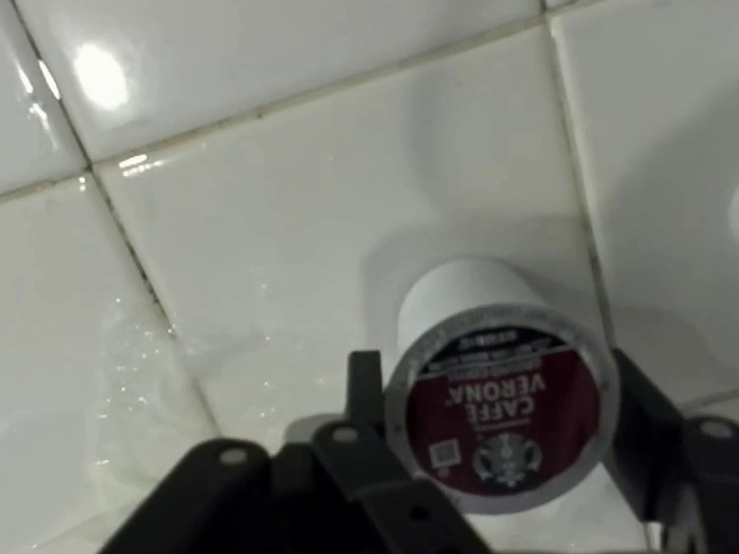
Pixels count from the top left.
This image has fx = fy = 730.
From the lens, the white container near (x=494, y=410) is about 147 mm away.
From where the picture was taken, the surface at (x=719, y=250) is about 186 mm away.
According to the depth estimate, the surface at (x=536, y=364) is 144 mm from the camera.
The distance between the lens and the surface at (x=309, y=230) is 182 mm.
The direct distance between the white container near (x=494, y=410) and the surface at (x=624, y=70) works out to 83 mm.
